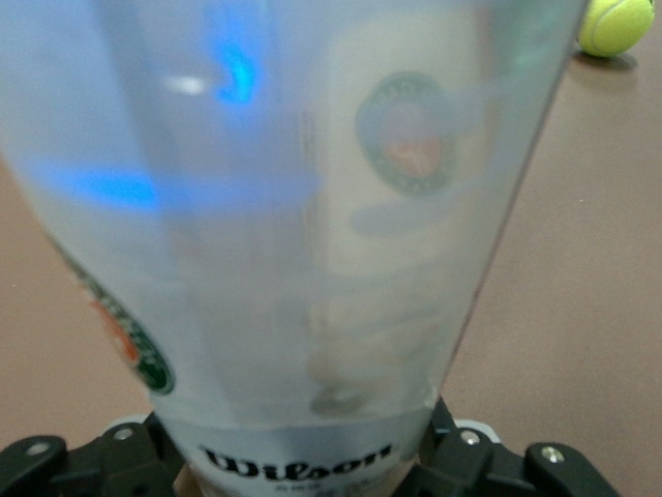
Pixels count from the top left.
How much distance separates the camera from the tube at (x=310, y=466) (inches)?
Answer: 3.5 in
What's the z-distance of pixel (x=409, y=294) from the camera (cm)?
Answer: 15.6 cm
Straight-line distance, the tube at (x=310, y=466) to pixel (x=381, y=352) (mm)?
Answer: 51 mm
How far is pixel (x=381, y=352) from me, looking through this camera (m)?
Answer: 0.133 m
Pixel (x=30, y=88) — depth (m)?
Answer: 0.149 m
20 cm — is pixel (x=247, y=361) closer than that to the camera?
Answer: yes
